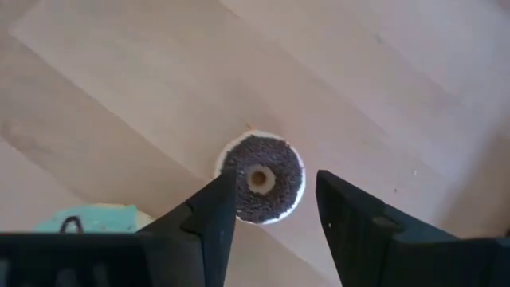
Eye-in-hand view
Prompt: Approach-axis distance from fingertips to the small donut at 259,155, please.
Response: 27 millimeters

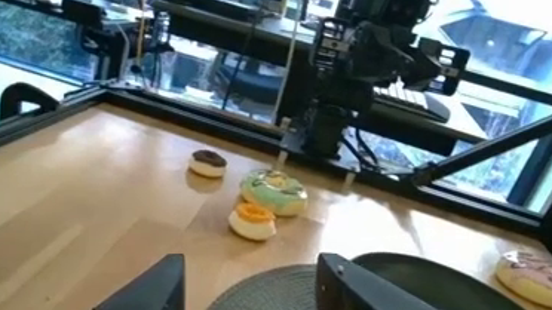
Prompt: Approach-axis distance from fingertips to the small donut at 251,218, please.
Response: 367 millimeters

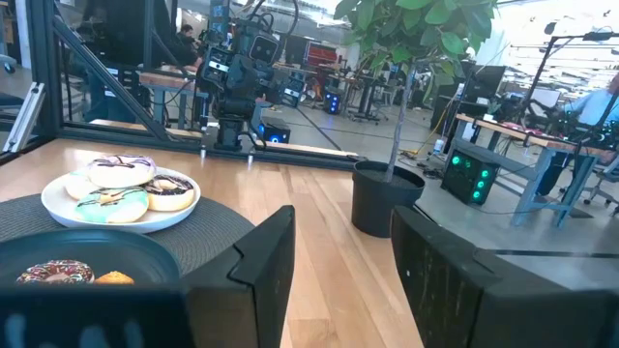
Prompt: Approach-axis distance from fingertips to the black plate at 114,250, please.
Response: 185 millimeters

